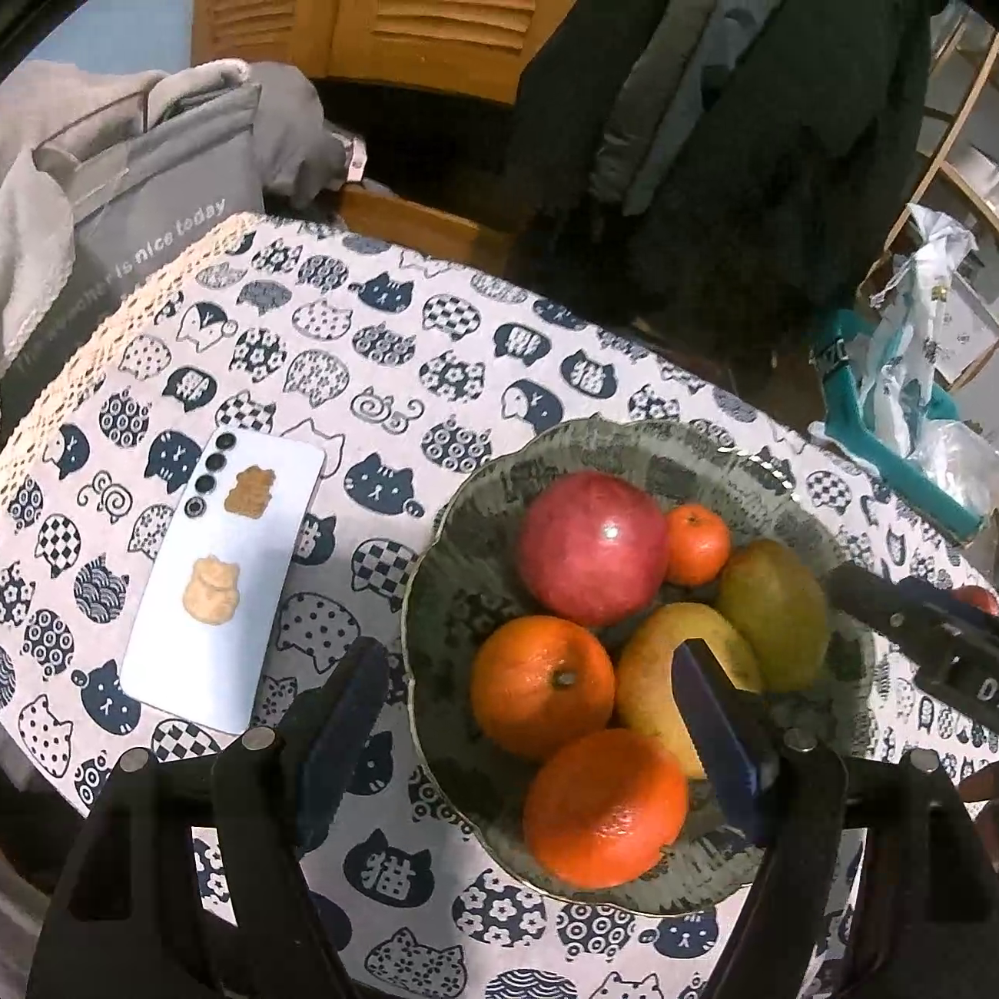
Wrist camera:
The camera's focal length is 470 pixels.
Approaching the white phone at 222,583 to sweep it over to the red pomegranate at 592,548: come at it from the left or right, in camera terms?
Left

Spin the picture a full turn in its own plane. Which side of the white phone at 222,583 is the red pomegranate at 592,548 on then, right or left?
Right

